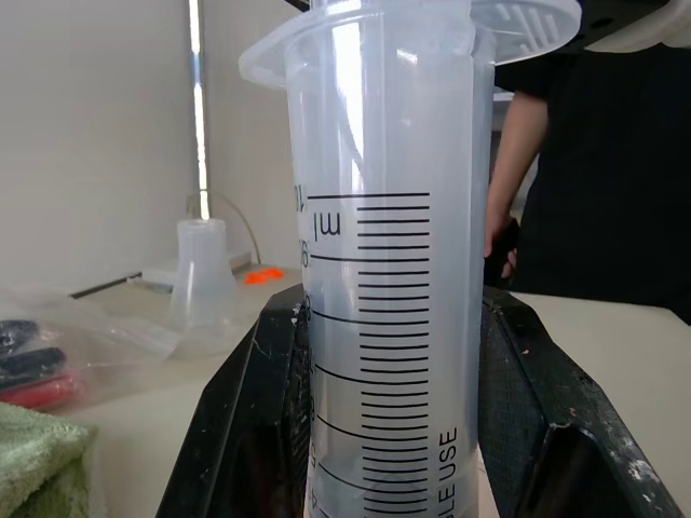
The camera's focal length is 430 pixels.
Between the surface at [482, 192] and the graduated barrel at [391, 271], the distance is 21 mm.
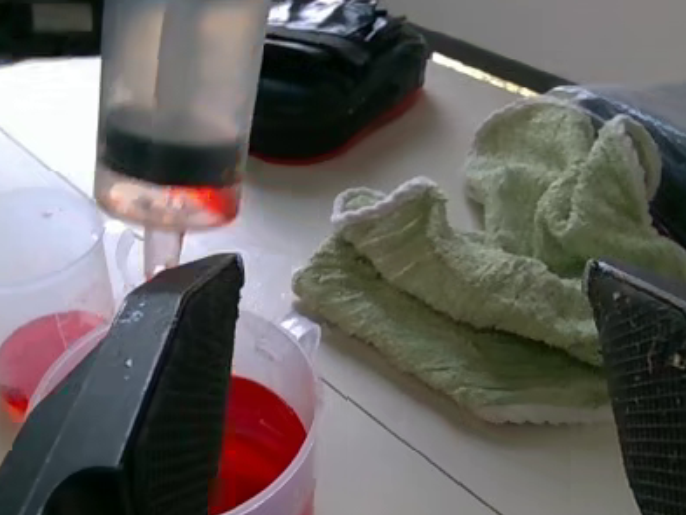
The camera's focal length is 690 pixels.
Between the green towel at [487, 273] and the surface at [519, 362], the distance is 50 mm.
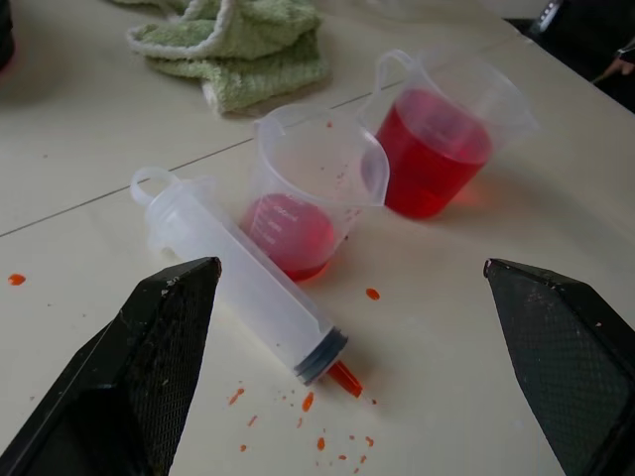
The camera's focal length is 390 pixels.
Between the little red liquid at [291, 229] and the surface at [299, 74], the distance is 223 mm.
